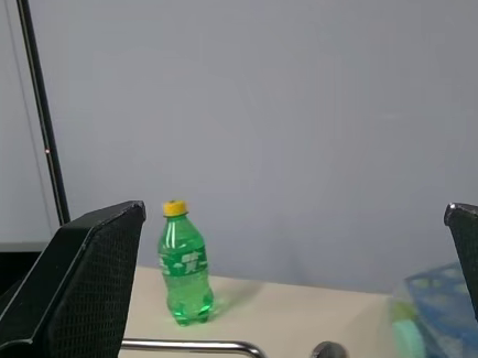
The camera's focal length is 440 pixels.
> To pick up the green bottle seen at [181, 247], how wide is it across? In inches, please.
2.4 inches
